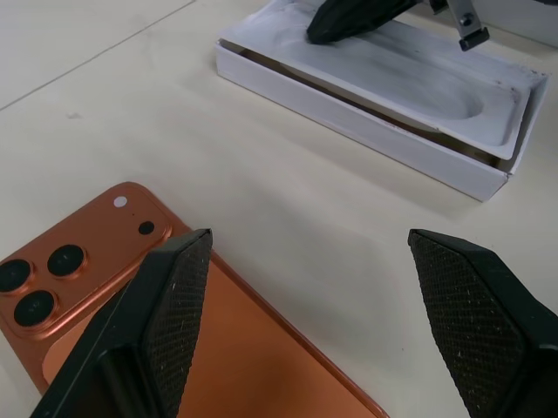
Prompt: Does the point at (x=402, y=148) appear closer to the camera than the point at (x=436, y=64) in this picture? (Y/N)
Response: Y

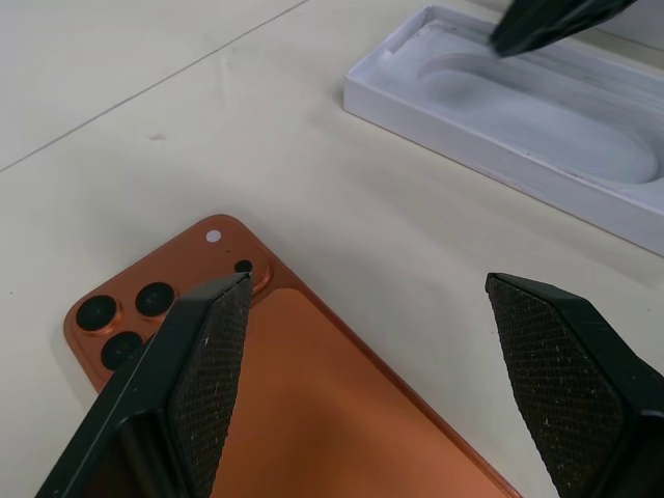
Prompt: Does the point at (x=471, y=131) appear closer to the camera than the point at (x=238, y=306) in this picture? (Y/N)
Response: N

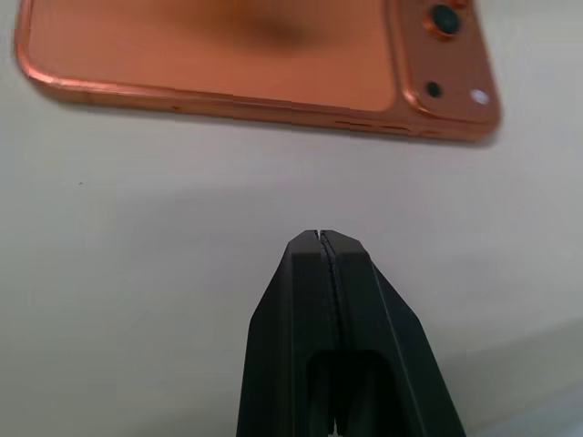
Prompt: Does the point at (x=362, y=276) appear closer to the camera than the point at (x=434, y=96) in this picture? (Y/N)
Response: Y

